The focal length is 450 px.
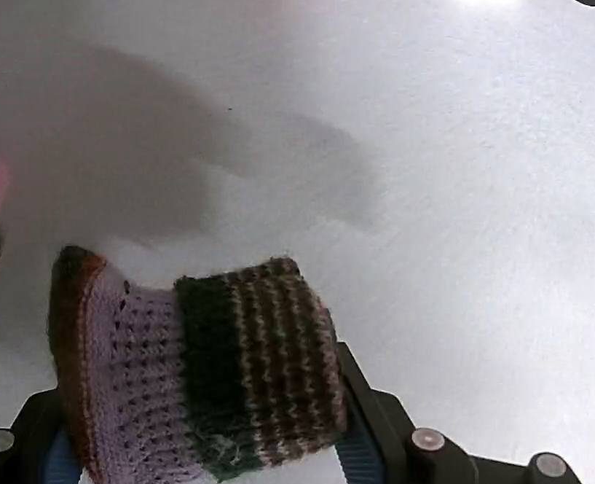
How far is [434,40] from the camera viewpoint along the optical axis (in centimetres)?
20.3

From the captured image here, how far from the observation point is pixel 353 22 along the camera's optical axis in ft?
0.666

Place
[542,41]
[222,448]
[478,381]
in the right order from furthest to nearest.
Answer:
1. [542,41]
2. [478,381]
3. [222,448]

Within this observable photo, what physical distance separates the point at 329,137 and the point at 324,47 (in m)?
0.047

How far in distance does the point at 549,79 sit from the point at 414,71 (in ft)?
0.263

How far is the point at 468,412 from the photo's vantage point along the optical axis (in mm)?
182

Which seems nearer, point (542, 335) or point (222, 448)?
point (222, 448)

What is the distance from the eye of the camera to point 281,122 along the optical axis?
0.196 m

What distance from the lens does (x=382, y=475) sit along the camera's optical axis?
7.3 cm

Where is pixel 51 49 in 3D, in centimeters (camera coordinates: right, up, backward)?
(-12.8, 10.6, -20.0)

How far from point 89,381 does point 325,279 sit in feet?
0.397

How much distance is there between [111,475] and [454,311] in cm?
15.3

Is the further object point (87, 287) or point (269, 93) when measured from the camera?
point (269, 93)

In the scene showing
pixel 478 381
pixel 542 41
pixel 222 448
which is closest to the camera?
pixel 222 448

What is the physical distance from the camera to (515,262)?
19.0 centimetres

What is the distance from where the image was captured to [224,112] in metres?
0.196

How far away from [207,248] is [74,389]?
0.371 ft

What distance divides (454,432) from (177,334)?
148 mm

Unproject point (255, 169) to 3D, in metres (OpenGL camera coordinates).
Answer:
(-0.018, 0.031, -0.193)

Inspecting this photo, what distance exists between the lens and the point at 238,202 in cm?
19.1

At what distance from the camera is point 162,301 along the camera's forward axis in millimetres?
95

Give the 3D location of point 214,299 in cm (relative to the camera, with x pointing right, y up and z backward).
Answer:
(-1.8, -1.3, -9.7)

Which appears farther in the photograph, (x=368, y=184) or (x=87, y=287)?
(x=368, y=184)
